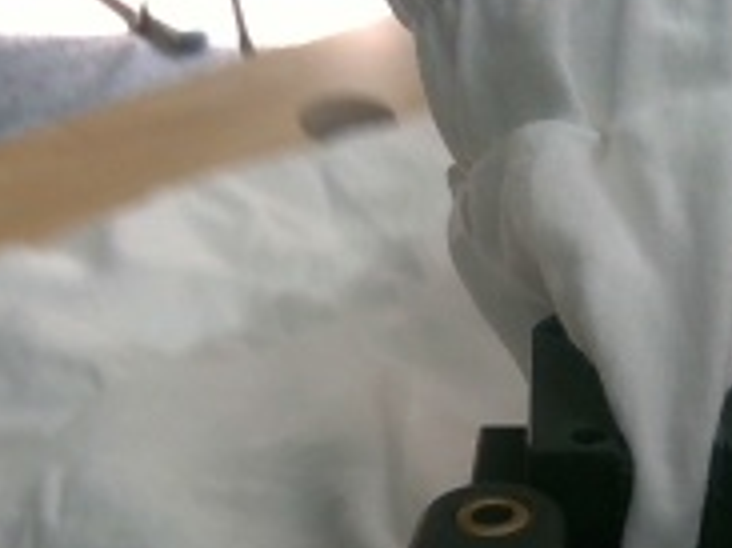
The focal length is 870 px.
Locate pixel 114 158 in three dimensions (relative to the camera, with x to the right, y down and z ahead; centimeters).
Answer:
(-11.3, -5.3, 44.3)

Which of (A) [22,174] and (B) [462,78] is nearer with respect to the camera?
(B) [462,78]

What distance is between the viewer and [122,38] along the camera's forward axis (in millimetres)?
1707

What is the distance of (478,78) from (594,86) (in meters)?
0.016

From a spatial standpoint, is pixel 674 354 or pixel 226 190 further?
pixel 226 190

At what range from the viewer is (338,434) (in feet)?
1.024

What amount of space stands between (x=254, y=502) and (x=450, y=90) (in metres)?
0.207

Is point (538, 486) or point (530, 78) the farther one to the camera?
point (530, 78)

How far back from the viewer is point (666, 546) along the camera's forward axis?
0.247ft

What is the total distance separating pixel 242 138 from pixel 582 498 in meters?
0.395

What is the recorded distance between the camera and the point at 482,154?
118 millimetres

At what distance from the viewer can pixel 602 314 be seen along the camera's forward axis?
87 millimetres

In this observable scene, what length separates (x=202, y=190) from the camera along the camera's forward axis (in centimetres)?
42.2

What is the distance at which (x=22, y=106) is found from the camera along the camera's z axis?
1.545 m

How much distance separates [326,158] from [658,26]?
34.6 cm

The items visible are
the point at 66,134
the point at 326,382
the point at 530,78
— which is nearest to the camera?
the point at 530,78

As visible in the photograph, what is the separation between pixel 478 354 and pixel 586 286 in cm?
25.3

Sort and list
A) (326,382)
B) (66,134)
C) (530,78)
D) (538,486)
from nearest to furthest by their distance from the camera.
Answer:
1. (538,486)
2. (530,78)
3. (326,382)
4. (66,134)

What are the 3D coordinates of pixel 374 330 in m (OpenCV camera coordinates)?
(0.004, 0.023, 0.353)

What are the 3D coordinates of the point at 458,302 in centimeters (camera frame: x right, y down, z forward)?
(3.9, 1.2, 36.3)

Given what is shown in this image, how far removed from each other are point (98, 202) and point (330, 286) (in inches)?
4.55

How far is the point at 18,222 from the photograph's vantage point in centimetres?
40.9

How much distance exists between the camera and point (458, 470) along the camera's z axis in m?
0.294
